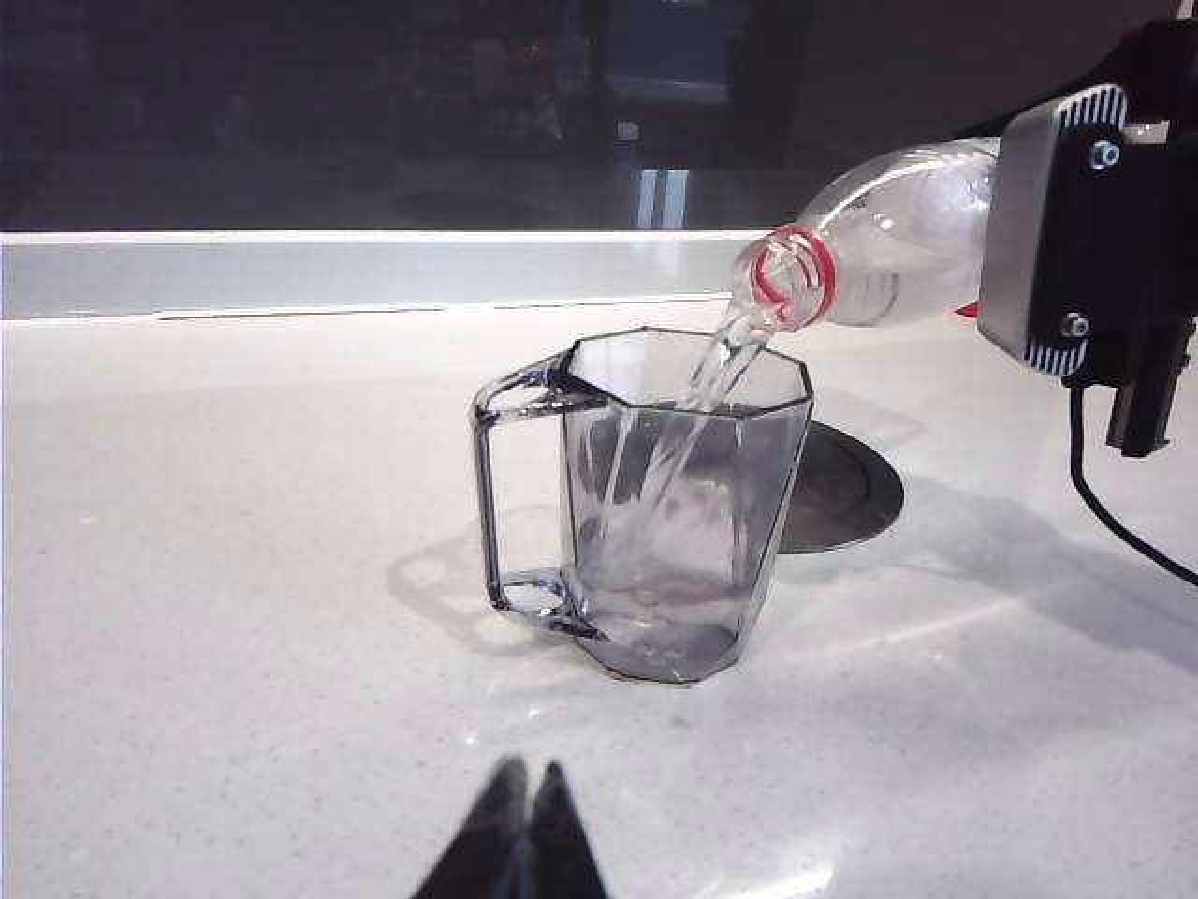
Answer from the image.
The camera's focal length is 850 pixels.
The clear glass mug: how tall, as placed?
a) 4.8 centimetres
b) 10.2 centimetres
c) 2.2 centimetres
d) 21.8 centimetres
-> b
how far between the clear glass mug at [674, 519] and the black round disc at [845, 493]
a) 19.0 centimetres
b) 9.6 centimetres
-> a
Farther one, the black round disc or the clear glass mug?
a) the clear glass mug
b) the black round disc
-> b
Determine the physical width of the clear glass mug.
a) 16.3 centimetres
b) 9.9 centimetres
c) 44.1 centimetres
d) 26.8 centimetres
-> b
